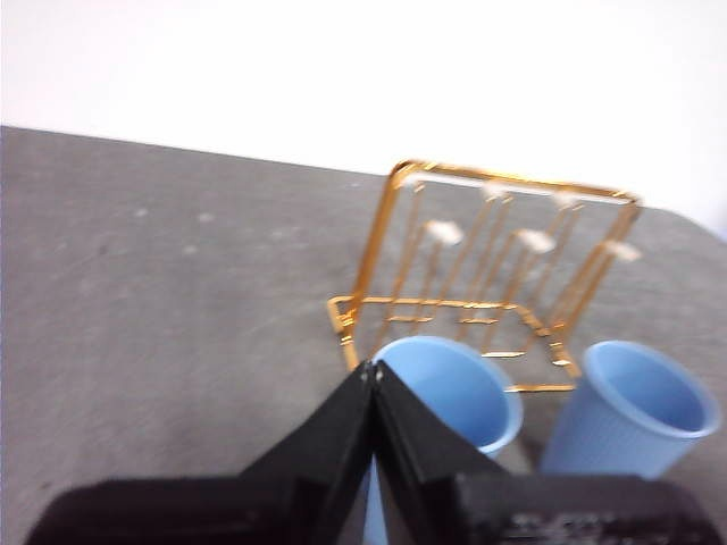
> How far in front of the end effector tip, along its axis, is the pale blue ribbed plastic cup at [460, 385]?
15.8 centimetres
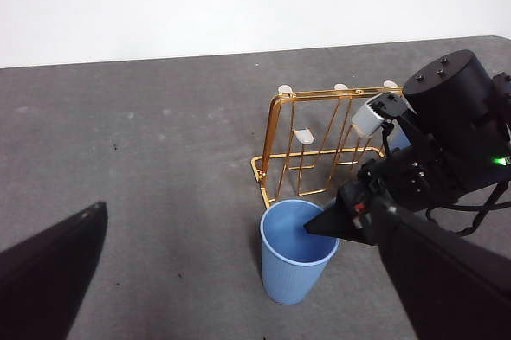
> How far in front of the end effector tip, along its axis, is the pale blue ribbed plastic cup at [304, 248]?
27.5 centimetres
